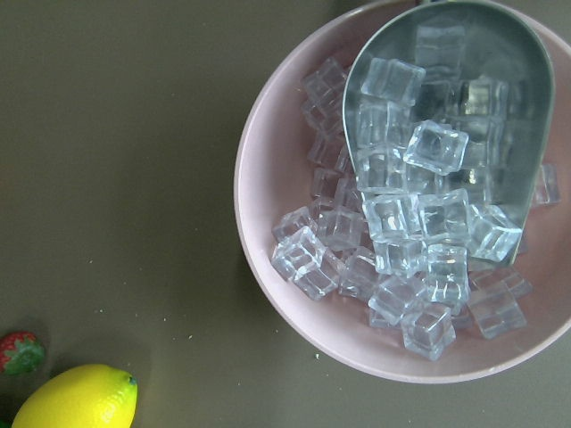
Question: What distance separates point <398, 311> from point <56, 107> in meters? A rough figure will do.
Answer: Around 0.30 m

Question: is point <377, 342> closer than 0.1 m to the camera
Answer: No

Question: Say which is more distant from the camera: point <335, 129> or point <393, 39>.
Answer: Point <335, 129>

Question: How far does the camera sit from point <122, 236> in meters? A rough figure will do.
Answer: Around 0.32 m

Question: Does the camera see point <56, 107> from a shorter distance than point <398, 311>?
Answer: No

